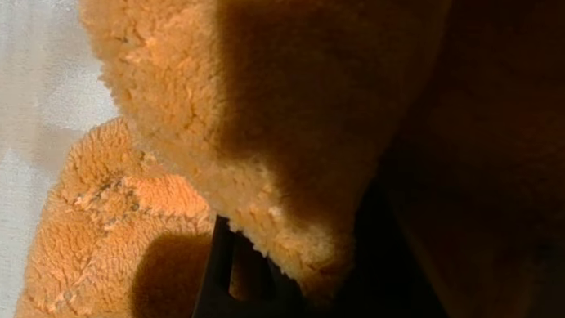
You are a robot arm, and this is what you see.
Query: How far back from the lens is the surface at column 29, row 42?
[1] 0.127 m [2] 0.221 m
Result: 1
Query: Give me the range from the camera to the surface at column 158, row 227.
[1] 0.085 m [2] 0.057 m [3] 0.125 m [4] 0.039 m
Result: 3
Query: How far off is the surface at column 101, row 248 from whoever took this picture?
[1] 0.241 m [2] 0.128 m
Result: 2
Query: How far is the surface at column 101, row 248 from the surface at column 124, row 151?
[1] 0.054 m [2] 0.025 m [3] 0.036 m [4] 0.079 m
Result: 2
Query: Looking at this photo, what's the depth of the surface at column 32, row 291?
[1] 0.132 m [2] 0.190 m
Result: 1
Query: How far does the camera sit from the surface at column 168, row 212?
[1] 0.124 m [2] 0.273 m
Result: 1
